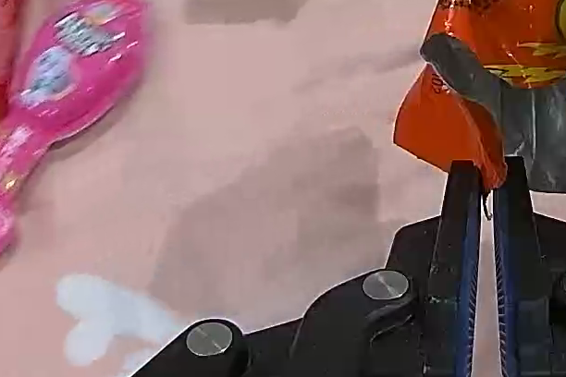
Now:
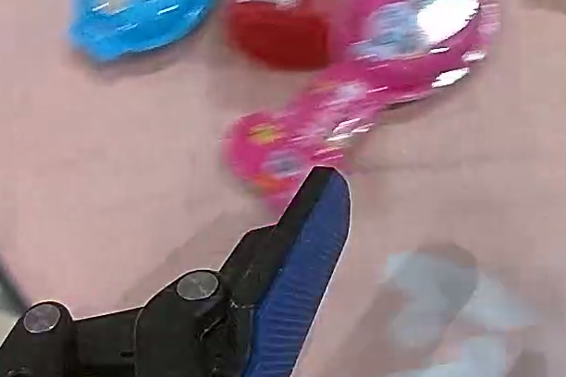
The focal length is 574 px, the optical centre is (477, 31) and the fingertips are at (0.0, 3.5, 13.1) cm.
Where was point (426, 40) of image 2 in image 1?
[74, 78]
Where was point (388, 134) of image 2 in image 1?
[56, 170]
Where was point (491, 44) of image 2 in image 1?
[144, 69]
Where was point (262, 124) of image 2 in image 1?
out of view
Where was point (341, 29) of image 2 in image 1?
[16, 80]
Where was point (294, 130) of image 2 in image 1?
out of view
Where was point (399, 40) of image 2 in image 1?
[50, 83]
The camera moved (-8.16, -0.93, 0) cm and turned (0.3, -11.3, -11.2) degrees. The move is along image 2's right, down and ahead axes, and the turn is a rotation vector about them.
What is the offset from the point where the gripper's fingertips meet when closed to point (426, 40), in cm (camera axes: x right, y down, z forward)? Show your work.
Match in image 1: (74, 78)
Lens distortion: too large to triangulate
Estimated depth: about 16.9 cm
Right of the camera = (x - centre x) * depth / focal length = (426 - 477) * 16.9 / 574 = -1.5 cm
Down from the camera = (y - centre y) * depth / focal length = (40 - 31) * 16.9 / 574 = 0.3 cm
From the fingertips = (right, down, depth) - fingertips = (-1.5, 0.3, 16.9) - (0.0, 3.5, 13.1) = (-1.5, -3.2, 3.8) cm
Between the fingers? no
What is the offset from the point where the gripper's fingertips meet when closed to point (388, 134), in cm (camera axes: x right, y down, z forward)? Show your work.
Match in image 1: (56, 170)
Lens distortion: too large to triangulate
Estimated depth: about 16.3 cm
Right of the camera = (x - centre x) * depth / focal length = (388 - 477) * 16.3 / 574 = -2.5 cm
Down from the camera = (y - centre y) * depth / focal length = (134 - 31) * 16.3 / 574 = 2.9 cm
From the fingertips = (right, down, depth) - fingertips = (-2.5, 2.9, 16.3) - (0.0, 3.5, 13.1) = (-2.5, -0.6, 3.2) cm
Between the fingers? no
